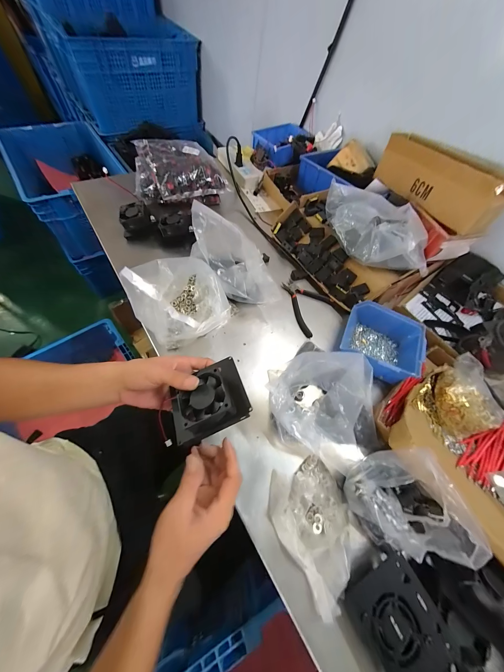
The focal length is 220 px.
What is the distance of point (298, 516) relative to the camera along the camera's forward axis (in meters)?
0.309

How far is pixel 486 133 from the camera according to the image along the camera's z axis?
153.6 cm

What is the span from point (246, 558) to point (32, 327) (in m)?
1.562

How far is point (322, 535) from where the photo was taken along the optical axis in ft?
0.995

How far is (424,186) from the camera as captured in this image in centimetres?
52.4

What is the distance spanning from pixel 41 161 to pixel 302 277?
5.462ft

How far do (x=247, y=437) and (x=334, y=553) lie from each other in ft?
0.575

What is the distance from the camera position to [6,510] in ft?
0.783

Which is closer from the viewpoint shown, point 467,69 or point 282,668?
point 282,668

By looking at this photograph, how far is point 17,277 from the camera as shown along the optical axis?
1715 mm

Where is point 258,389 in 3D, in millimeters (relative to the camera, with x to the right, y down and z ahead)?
(11, 97, 406)

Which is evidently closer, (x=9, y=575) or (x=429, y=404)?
(x=9, y=575)

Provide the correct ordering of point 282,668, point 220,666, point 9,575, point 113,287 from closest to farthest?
1. point 9,575
2. point 220,666
3. point 282,668
4. point 113,287

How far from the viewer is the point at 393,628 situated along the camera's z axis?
10.07 inches

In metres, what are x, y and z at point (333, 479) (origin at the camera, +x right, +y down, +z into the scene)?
(0.123, 0.218, 0.340)

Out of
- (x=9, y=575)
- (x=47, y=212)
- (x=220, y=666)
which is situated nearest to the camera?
(x=9, y=575)

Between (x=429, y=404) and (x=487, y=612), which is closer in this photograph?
(x=487, y=612)

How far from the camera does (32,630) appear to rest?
234mm

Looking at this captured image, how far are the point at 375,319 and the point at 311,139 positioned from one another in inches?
27.77

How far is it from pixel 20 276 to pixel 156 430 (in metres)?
2.112

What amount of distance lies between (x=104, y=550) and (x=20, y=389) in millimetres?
293

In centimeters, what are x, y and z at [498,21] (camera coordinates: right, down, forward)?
(124.3, -158.4, 112.7)

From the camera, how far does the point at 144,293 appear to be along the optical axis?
1.177ft
